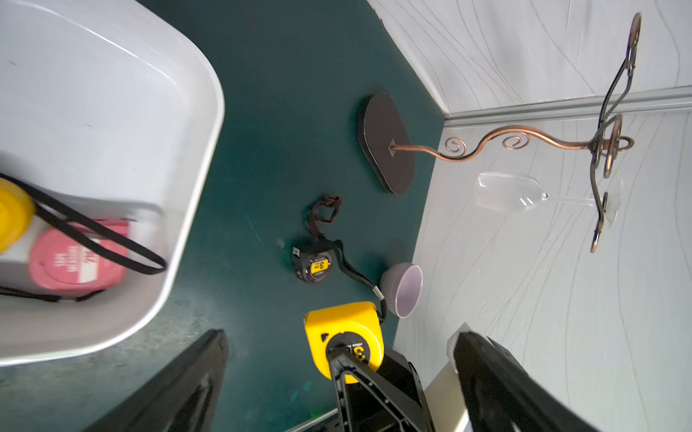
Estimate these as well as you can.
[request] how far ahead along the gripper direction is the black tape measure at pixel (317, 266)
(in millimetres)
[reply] around 234mm
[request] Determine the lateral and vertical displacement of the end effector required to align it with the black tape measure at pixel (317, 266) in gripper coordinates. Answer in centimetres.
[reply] left: 3.8cm, down: 15.5cm
